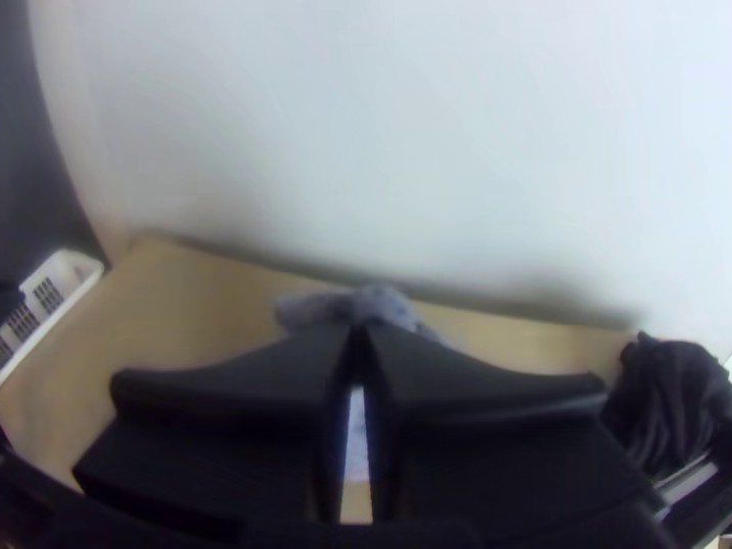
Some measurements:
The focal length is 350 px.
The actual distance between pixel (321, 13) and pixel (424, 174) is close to 30.3 centimetres.
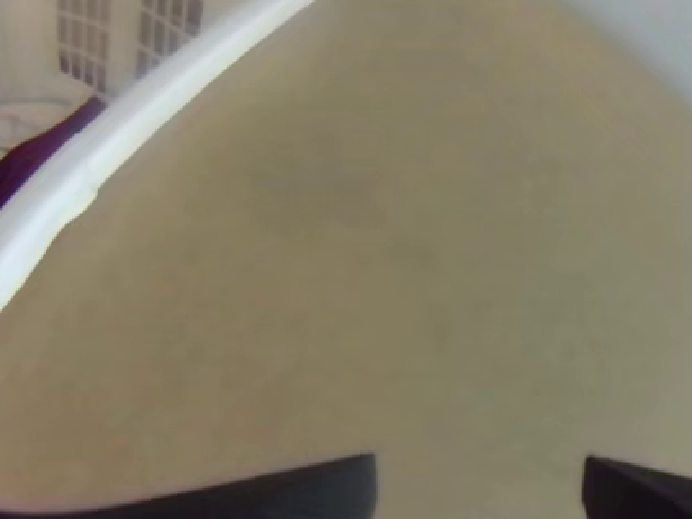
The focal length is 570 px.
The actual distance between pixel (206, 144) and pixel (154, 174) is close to 2.9 centimetres.
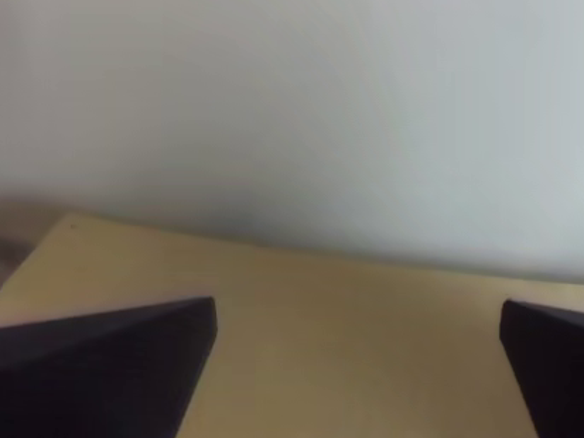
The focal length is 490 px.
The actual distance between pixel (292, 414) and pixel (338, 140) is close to 35.7 centimetres.
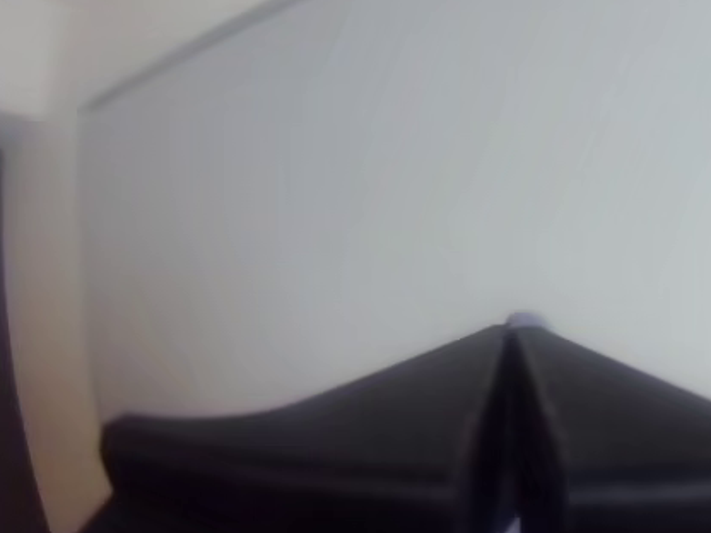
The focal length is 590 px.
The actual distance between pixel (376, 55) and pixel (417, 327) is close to 39.2 centimetres.
